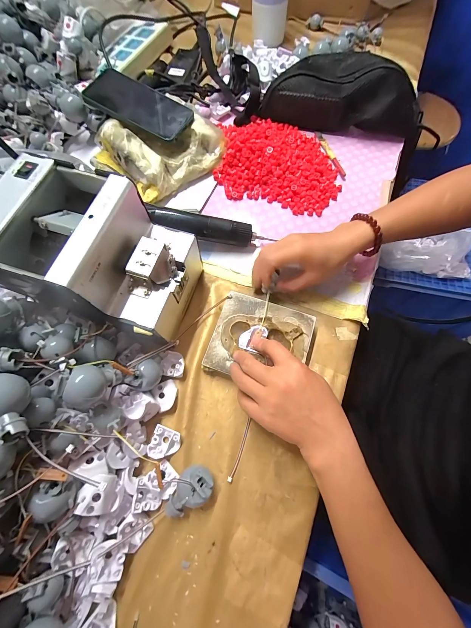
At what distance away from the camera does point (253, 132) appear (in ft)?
1.468

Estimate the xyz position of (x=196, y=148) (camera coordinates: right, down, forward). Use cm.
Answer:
(-6.5, -27.8, 42.6)

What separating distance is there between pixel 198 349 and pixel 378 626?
28.5 cm

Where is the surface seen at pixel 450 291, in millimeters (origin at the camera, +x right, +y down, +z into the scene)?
(685, -70, 807)

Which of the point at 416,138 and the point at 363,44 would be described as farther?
the point at 363,44

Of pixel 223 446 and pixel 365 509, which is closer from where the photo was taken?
pixel 365 509

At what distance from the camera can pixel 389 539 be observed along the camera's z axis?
201 mm

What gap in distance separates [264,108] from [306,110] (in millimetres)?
79

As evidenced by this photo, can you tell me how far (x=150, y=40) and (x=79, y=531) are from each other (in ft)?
2.958

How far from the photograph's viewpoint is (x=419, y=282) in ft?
2.672

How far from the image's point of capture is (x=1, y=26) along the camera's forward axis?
45.5cm

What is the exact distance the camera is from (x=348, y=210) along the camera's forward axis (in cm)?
41.2

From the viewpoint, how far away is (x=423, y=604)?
0.189m

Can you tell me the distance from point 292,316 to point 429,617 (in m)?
0.267

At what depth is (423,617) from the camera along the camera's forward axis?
18.6 cm

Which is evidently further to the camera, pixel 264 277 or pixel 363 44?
pixel 363 44

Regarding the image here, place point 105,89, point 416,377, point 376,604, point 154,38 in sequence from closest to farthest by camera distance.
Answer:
point 376,604
point 416,377
point 105,89
point 154,38

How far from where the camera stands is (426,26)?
653 mm

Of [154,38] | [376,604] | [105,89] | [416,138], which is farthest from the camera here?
[154,38]

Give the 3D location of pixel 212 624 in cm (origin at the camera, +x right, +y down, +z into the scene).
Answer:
(-2.2, 30.1, 24.5)

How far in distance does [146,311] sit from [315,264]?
20.0cm

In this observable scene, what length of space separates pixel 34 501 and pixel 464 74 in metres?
1.774

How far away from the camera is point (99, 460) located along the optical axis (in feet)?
0.820
